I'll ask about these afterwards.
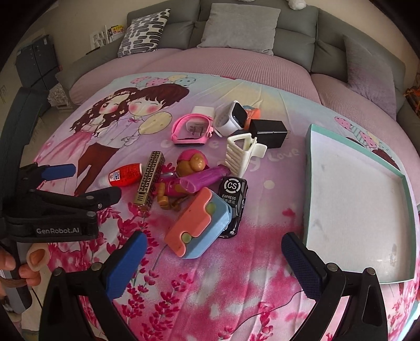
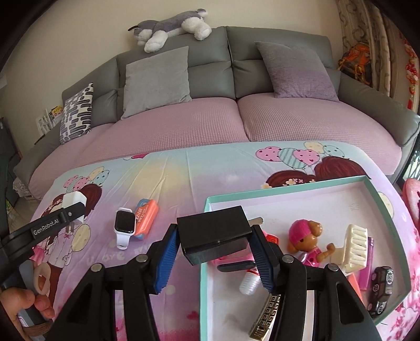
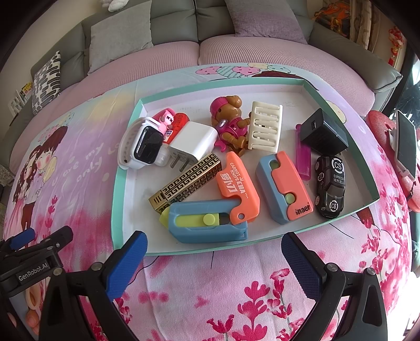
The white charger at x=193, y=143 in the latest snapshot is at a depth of 0.16 metres.
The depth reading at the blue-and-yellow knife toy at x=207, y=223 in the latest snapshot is 0.14 metres.
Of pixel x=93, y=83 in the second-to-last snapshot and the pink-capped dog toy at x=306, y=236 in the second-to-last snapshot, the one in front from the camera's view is the pink-capped dog toy at x=306, y=236 in the second-to-last snapshot.
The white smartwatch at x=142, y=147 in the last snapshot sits 0.15 metres from the camera.
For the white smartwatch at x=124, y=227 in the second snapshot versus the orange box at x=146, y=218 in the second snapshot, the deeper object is the orange box.
